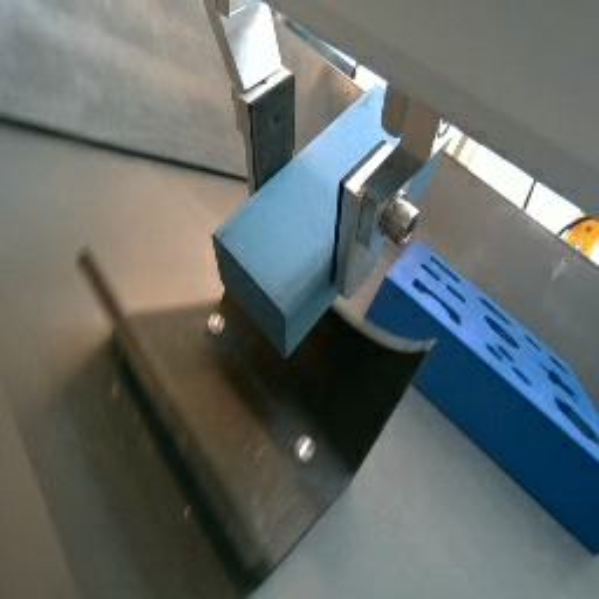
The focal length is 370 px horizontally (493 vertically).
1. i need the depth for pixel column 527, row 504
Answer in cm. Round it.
29 centimetres.
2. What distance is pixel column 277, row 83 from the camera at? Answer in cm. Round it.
13 centimetres.
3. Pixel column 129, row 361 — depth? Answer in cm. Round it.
18 centimetres.
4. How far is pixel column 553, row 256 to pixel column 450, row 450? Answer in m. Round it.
0.36 metres.
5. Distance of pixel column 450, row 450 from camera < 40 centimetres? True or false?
True.
